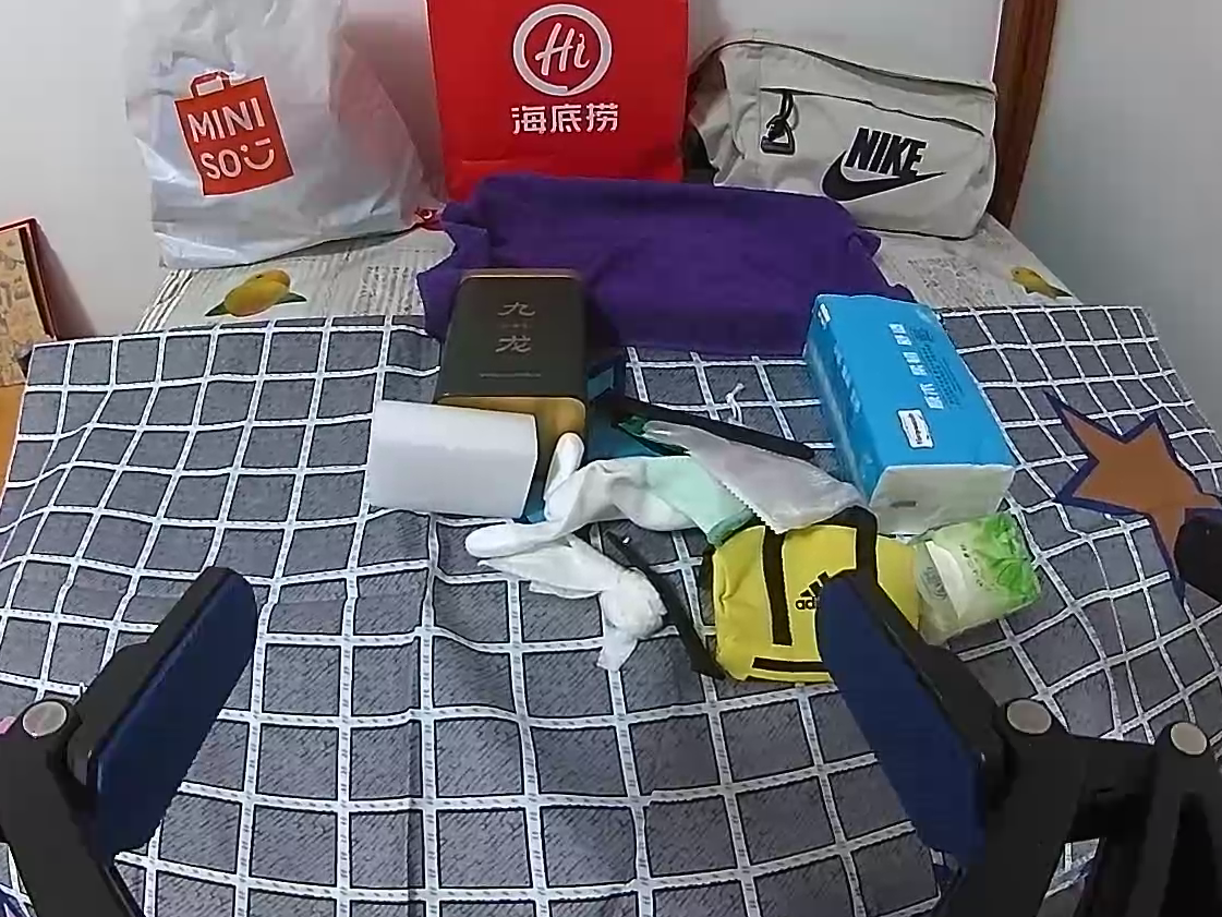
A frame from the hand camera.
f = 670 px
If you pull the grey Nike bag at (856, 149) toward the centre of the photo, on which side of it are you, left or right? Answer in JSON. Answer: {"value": "left"}
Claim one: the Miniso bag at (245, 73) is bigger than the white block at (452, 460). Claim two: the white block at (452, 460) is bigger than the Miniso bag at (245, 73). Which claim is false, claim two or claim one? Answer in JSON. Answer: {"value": "claim two"}
